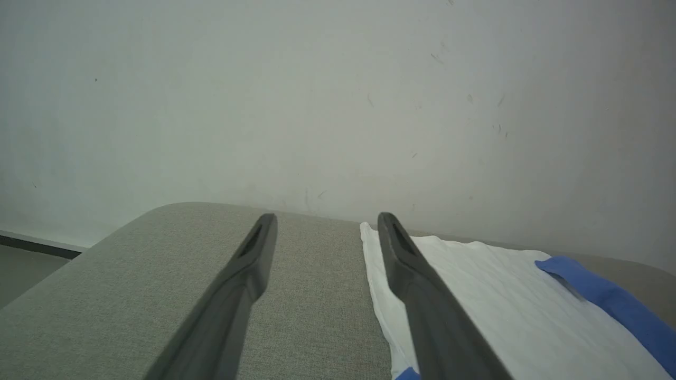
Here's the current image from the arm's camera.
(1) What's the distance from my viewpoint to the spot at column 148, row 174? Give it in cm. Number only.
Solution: 66.5
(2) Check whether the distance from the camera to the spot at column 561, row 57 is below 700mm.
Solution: Yes.
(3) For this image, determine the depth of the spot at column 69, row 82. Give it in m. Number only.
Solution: 0.586
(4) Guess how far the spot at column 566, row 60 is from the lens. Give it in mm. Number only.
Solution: 469
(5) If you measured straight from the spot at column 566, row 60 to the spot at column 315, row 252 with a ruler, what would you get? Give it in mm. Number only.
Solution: 588
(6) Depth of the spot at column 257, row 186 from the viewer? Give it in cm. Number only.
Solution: 64.7
